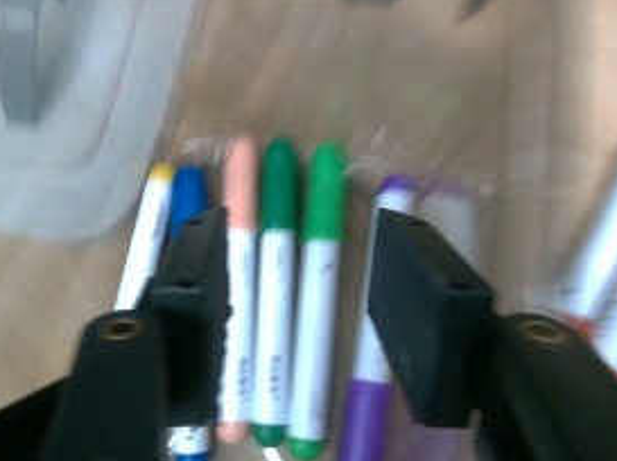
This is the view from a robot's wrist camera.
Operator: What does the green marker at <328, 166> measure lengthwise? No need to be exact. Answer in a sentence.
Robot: The overall length of the green marker at <328, 166> works out to 136 millimeters.
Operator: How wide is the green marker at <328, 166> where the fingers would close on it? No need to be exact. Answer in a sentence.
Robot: From the image, the width of the green marker at <328, 166> is estimated at 16 millimeters.
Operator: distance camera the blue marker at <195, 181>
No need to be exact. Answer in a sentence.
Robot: The range from the camera to the blue marker at <195, 181> is 239 millimeters.
